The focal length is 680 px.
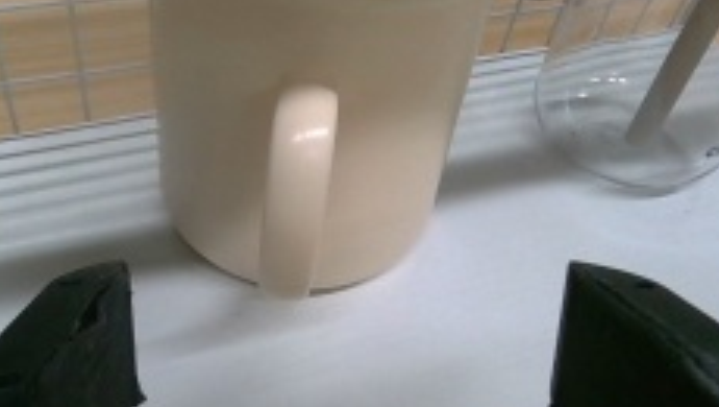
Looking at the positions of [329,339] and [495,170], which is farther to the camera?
[495,170]

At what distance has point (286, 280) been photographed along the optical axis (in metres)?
0.148

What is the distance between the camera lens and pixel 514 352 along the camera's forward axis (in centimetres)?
19.5

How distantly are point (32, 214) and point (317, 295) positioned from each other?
9.1cm

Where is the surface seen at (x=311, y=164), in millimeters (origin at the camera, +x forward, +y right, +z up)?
(131, -10, 7)

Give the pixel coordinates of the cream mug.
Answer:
[320,82]

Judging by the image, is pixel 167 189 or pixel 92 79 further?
pixel 92 79

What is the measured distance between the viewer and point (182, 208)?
186 mm

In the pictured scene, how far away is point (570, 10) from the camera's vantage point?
0.240 m

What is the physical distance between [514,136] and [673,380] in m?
0.196

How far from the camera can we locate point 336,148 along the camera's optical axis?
157 mm

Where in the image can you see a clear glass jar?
(683, 98)

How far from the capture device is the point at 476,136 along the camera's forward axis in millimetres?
263

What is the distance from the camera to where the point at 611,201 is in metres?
0.249

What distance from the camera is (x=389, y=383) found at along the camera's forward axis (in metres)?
0.180

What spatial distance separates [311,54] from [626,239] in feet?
0.470

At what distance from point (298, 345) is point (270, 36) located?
85 millimetres

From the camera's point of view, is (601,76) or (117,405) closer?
(117,405)

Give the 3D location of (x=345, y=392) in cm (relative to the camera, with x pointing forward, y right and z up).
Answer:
(17.5, -0.4, -5.0)
